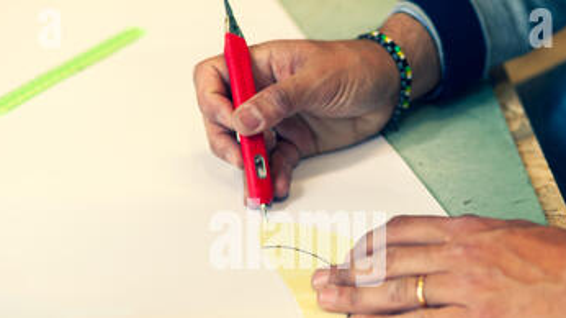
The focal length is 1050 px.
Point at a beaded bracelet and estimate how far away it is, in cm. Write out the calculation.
Location: (401, 71)
Edge pixels: (383, 33), (396, 127)
Apparent span = √((396 - 383)² + (127 - 33)²) = 95 px
Actual span ≈ 5.7 cm
Distance from the camera = focal length · actual span / apparent span = 1050 · 5.7 / 95 = 63.0 cm
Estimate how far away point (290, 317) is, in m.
0.52
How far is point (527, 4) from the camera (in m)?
0.66
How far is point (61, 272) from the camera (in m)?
0.53
